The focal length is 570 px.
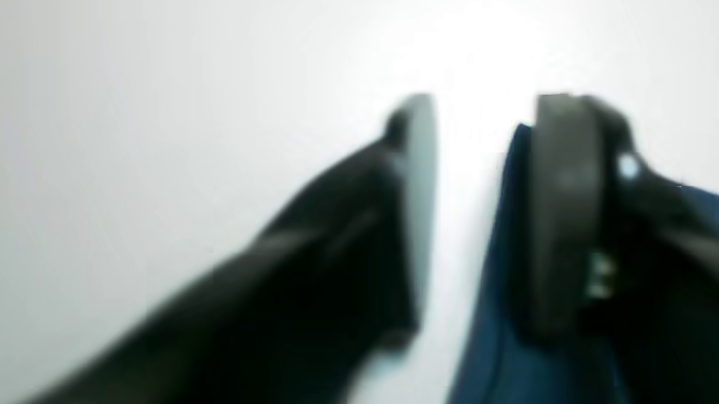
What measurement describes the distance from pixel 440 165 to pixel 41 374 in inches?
3.21

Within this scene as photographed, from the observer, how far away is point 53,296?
0.397 feet

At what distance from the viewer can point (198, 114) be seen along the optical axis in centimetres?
12.2

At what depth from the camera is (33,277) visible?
0.12 meters

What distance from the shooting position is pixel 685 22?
116mm

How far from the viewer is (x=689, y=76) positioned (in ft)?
0.37

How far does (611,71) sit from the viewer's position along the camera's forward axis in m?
0.12

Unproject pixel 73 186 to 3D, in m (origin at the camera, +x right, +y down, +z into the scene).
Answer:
(-0.053, -0.003, 0.123)

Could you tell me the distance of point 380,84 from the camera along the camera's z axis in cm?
12.0

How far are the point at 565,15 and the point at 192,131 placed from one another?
0.08m

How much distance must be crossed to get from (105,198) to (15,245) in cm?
1.7

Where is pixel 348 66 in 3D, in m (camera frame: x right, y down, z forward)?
(-0.002, -0.028, 0.121)

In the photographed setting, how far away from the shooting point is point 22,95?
0.13 meters

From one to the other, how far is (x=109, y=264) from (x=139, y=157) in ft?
0.07

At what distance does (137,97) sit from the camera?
0.12m

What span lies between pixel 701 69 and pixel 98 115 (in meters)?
0.13

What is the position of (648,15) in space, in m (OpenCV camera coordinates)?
(0.065, -0.043, 0.117)

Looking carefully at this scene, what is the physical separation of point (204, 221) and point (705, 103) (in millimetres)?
109
